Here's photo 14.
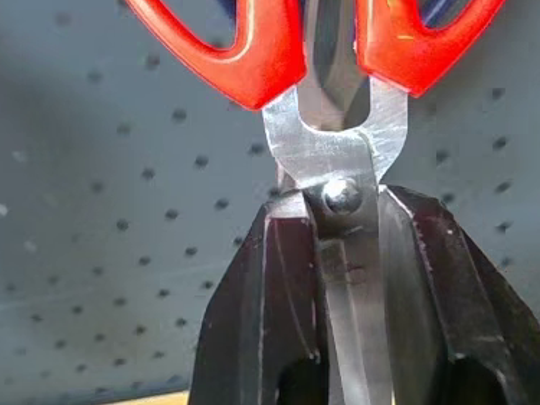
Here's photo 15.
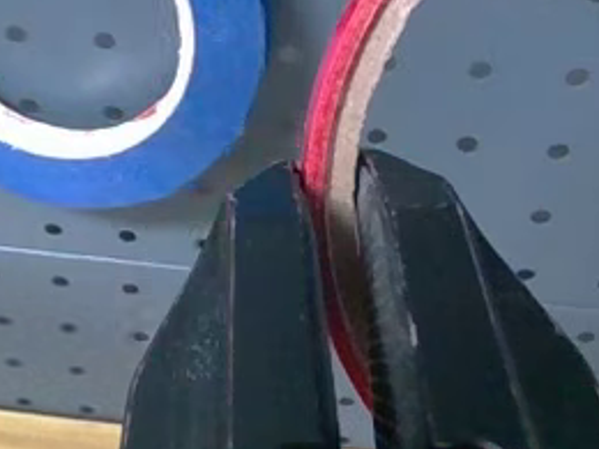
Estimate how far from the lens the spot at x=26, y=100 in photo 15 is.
0.237 meters
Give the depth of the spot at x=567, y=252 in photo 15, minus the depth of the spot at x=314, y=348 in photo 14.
0.203 meters
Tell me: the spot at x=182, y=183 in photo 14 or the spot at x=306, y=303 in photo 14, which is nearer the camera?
the spot at x=306, y=303 in photo 14
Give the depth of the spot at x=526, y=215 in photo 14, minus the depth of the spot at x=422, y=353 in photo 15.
0.184 meters
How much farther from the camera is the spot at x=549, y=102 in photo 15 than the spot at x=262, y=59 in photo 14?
0.142 meters
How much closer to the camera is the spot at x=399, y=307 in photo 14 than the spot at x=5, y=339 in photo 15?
0.235 meters
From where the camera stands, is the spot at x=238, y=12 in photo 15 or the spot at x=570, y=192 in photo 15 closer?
the spot at x=238, y=12 in photo 15
